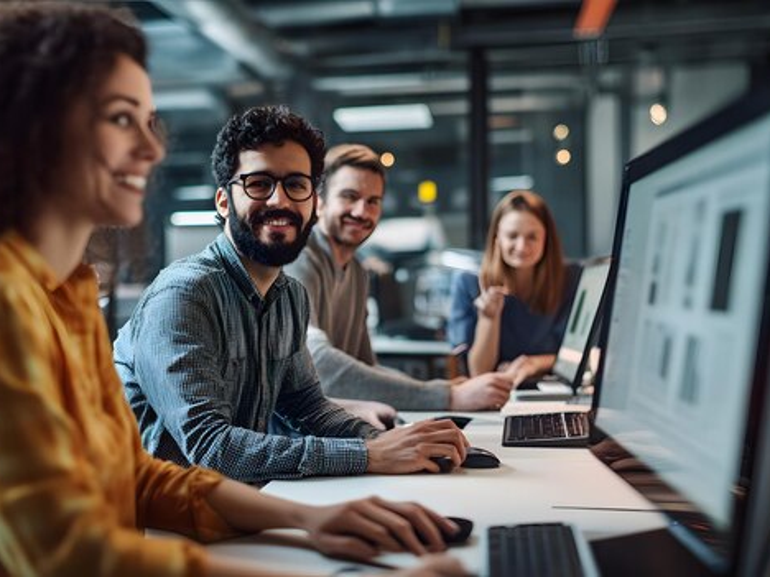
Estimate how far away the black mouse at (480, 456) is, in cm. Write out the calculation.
Opposite edges: (464, 458), (500, 463)
Real span ≈ 6.5 cm
Span in the image = sqrt((500 - 464)^2 + (463 - 458)^2) = 36 px
Focal length ≈ 910 px
Depth = focal length * real span / span in the image = 910 * 6.5 / 36 = 164.3 cm
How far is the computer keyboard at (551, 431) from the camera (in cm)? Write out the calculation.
Opposite edges: (502, 428), (590, 428)
Real span ≈ 18.8 cm
Span in the image = 590 - 502 = 88 px
Depth = focal length * real span / span in the image = 910 * 18.8 / 88 = 194.4 cm
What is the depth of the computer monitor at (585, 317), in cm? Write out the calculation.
Opposite edges: (607, 259), (571, 388)
Real span ≈ 39.3 cm
Span in the image = sqrt((607 - 571)^2 + (388 - 259)^2) = 134 px
Depth = focal length * real span / span in the image = 910 * 39.3 / 134 = 266.9 cm
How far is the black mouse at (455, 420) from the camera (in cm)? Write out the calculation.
Opposite edges: (433, 418), (469, 423)
Real span ≈ 8.6 cm
Span in the image = sqrt((469 - 433)^2 + (423 - 418)^2) = 36 px
Depth = focal length * real span / span in the image = 910 * 8.6 / 36 = 217.4 cm
